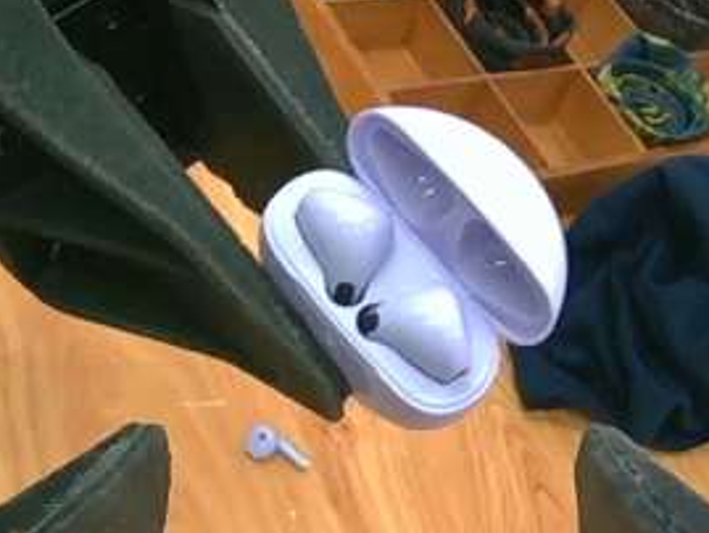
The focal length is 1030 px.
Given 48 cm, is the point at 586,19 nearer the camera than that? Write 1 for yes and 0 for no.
0
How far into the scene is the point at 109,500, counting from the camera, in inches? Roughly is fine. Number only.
5
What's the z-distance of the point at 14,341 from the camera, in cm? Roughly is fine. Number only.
50
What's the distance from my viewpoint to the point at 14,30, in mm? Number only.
169
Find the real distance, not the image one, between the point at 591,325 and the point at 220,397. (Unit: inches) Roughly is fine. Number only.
8
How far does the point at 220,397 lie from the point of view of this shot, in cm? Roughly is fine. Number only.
52
